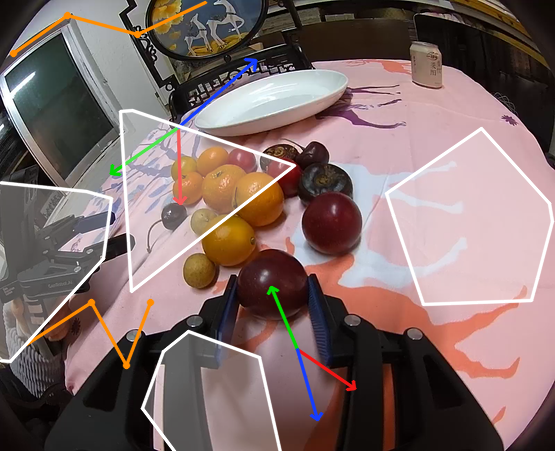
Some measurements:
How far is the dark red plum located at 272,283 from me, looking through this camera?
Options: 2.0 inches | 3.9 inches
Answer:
3.9 inches
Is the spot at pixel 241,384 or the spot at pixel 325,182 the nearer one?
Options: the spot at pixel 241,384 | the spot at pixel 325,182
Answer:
the spot at pixel 241,384
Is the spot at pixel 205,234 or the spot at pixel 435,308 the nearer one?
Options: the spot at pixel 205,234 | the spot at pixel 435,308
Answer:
the spot at pixel 435,308
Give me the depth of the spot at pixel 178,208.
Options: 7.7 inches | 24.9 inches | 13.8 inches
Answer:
7.7 inches
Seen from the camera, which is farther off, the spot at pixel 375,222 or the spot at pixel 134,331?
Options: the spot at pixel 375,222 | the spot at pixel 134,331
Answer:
the spot at pixel 375,222
